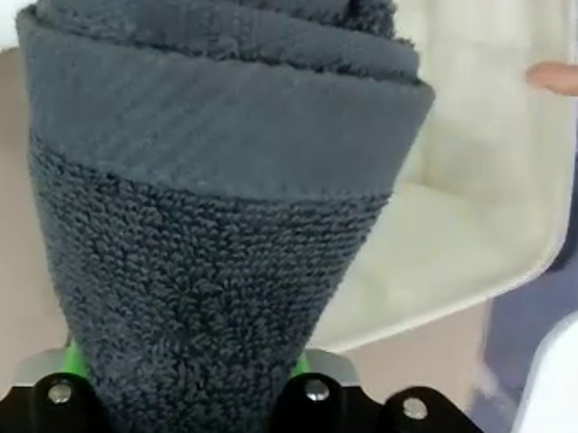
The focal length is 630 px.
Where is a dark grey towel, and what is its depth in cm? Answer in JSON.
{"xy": [232, 100], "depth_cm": 9.0}
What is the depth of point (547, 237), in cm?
35.2
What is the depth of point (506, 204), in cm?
38.1
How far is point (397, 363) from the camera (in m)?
0.518
